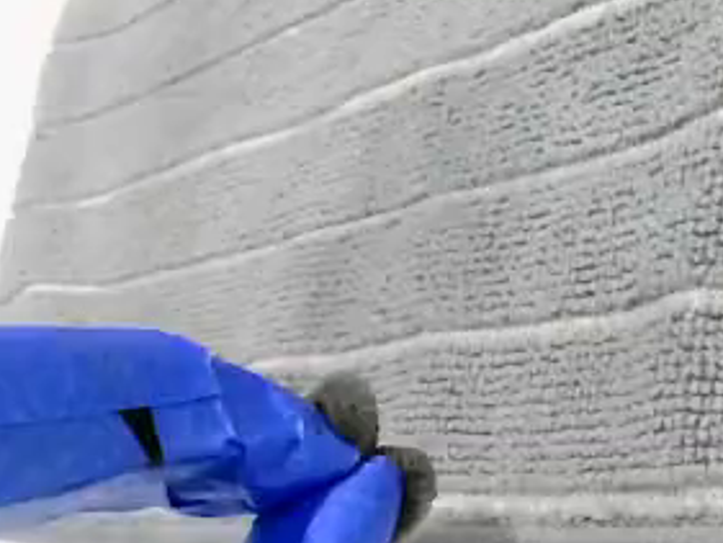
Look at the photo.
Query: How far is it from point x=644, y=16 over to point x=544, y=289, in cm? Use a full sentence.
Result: A straight line from point x=644, y=16 to point x=544, y=289 would be 4.2 cm long.
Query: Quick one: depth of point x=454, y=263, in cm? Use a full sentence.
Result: The distance between the lens and point x=454, y=263 is 17.4 cm.
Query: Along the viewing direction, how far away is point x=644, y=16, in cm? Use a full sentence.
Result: The distance between the lens and point x=644, y=16 is 16.4 cm.
